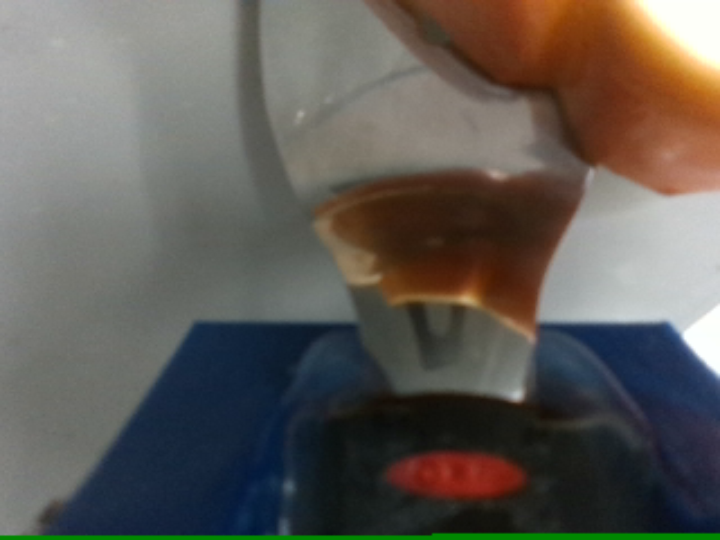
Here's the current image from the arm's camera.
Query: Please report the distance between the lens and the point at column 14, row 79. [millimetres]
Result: 291 mm from the camera.
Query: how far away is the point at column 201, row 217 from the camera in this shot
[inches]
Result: Its depth is about 12.0 in.
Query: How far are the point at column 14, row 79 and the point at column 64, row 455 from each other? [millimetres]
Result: Looks like 169 mm.
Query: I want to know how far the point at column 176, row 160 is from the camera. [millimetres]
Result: Depth: 298 mm.
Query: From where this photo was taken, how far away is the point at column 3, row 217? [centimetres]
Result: Depth: 30.4 cm.
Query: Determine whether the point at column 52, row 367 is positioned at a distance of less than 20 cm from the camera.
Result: No
